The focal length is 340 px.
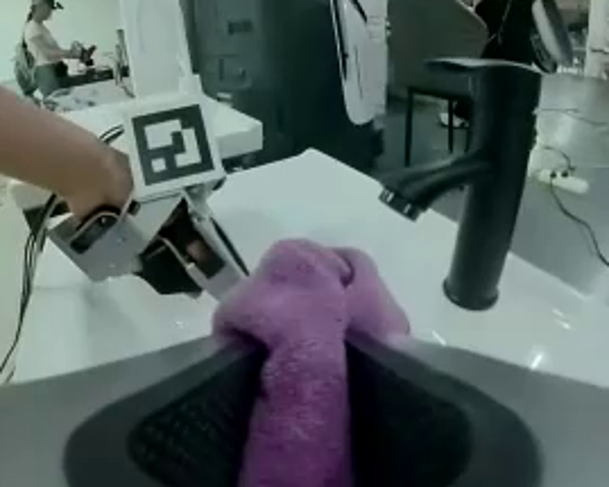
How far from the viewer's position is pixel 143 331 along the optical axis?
279 millimetres

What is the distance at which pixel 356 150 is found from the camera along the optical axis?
1401 mm

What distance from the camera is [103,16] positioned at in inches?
110.19

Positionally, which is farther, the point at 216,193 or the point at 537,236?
the point at 537,236

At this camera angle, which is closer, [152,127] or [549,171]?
[152,127]

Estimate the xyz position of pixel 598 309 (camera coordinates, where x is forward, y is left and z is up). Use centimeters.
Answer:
(23.7, -24.1, -6.8)

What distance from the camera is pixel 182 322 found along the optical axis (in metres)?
0.29

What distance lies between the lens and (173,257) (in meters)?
0.28

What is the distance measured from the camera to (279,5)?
0.91 meters

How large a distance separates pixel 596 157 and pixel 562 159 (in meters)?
0.25

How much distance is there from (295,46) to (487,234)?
3.396ft

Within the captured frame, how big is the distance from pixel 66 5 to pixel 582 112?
5.00 m

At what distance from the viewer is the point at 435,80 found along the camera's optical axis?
111.0cm

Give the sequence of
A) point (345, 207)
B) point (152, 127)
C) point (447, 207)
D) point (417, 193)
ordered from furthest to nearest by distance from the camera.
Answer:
point (447, 207), point (345, 207), point (152, 127), point (417, 193)

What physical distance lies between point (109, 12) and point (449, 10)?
3.67 m

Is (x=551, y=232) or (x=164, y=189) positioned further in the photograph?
(x=551, y=232)

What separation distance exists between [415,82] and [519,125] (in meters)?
1.20

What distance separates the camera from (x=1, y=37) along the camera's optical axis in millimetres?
2326

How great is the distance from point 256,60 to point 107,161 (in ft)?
3.10

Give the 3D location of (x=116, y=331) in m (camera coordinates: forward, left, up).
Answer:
(0.278, 0.159, -0.082)

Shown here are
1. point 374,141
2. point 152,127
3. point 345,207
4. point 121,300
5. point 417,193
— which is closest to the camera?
point 417,193

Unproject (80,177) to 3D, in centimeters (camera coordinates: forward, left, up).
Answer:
(23.1, 17.3, 4.3)

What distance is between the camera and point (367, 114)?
1.36m
